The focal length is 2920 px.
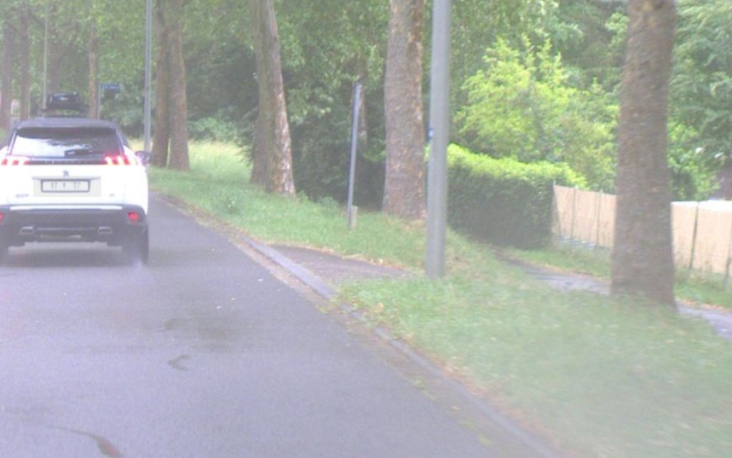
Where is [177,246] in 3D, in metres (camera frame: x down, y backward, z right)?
(0.18, -29.54, -1.90)

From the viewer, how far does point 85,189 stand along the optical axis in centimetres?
2964

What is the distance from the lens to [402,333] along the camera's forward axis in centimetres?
2077

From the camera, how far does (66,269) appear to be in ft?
96.5

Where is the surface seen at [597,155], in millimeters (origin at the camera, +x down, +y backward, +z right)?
(-1812, -73325, 5773)

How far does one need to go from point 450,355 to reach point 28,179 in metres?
11.8

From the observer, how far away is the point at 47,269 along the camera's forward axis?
1161 inches

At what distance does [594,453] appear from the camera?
43.4 ft

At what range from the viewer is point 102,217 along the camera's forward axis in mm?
29551

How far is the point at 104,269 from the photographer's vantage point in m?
29.2

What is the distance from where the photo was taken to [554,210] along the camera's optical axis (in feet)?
208

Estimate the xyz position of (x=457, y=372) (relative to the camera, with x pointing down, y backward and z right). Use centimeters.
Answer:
(84, -1735, 54)

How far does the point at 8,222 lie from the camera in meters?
29.6
